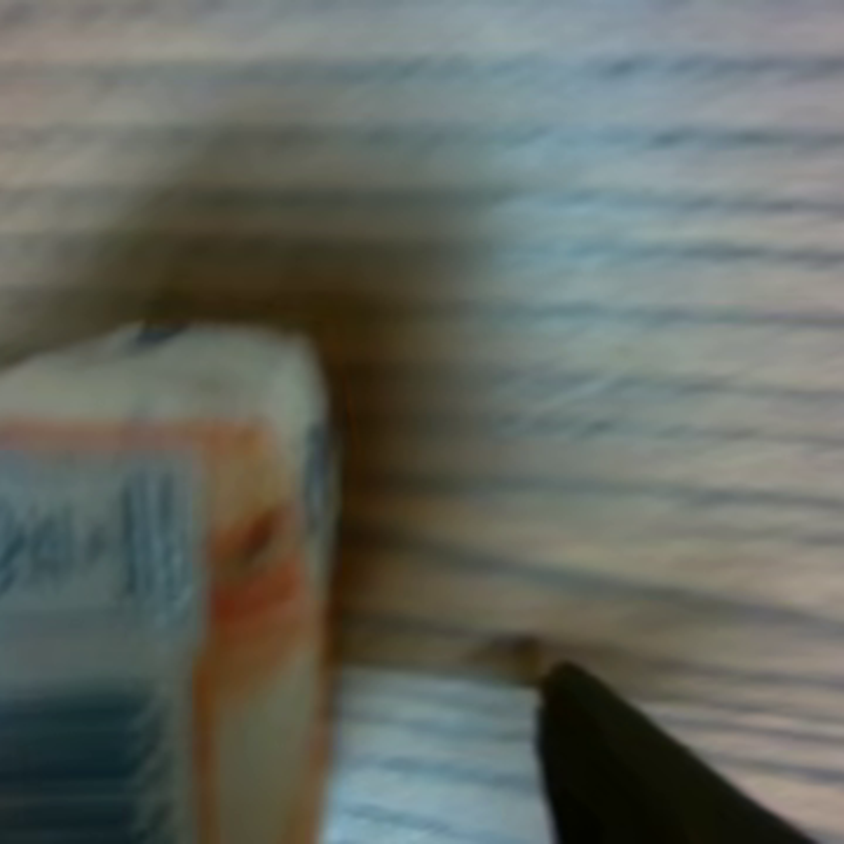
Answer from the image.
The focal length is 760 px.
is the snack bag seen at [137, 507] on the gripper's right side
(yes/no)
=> No.
